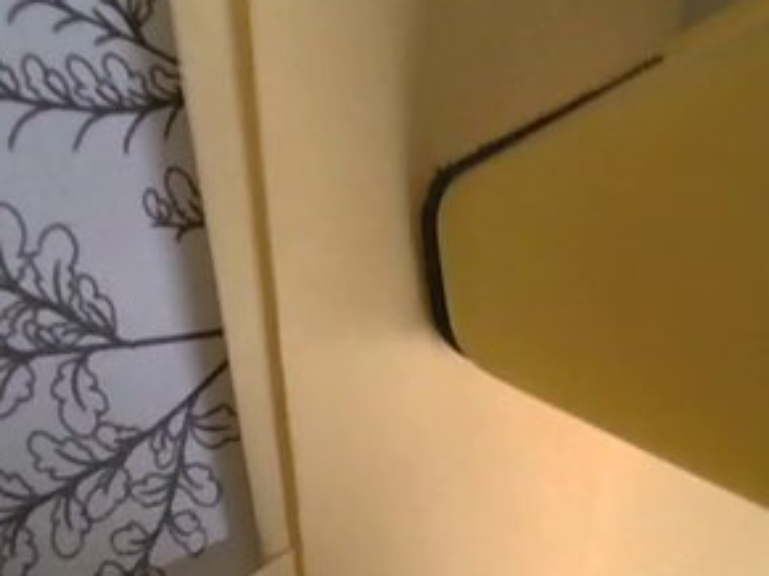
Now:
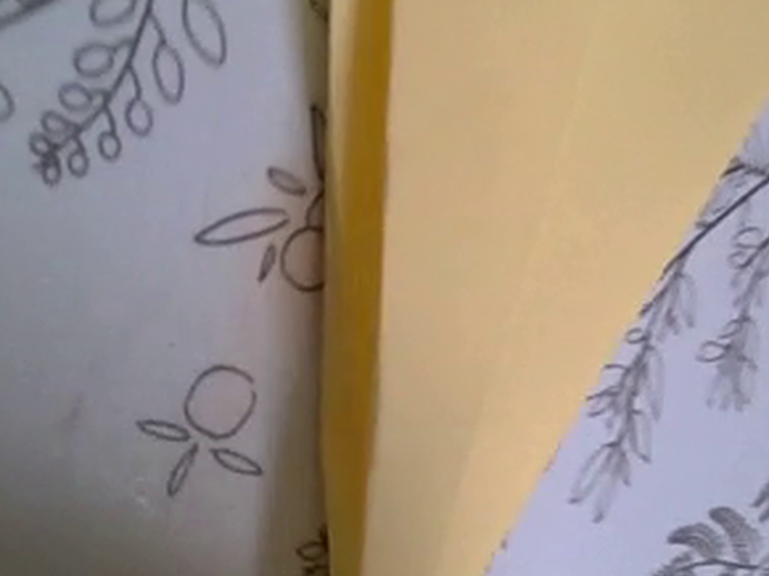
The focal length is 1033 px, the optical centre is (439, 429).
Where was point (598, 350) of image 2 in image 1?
out of view
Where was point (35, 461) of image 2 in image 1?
out of view
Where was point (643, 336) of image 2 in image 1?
out of view
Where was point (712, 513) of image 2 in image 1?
out of view
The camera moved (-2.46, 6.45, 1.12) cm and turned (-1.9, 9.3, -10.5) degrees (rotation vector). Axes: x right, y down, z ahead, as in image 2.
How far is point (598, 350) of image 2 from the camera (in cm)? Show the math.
Match in image 1: out of view, so can't triangulate
Depth by eye ~ 10.5 cm
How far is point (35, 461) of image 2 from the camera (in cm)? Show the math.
Match in image 1: out of view, so can't triangulate
Depth by eye ~ 6.7 cm
